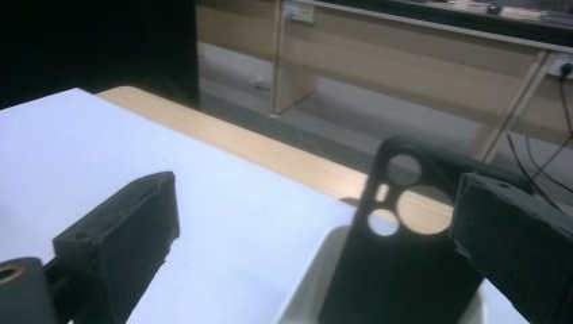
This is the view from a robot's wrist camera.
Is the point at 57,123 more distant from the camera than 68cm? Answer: no
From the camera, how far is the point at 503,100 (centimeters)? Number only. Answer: 128.4
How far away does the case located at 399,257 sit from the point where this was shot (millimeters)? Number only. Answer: 179
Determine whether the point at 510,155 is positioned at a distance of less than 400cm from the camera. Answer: yes
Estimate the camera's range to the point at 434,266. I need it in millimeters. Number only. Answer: 169
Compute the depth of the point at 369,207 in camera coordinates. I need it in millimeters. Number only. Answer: 180
